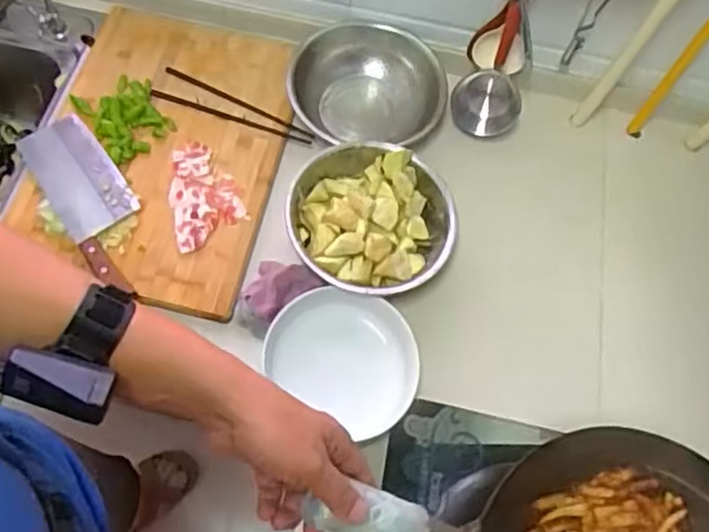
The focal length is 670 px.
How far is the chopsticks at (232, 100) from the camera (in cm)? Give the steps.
Opposite edges: (164, 68), (311, 142)
True size ≈ 24.1 cm
Size in the image = √((311 - 164)² + (142 - 68)²) = 165 px
Depth = focal length × true size / size in the image = 670 × 24.1 / 165 = 97.9 cm
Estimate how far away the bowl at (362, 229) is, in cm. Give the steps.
Opposite edges: (287, 221), (457, 221)
True size ≈ 22.1 cm
Size in the image = 457 - 287 = 170 px
Depth = focal length × true size / size in the image = 670 × 22.1 / 170 = 87.1 cm
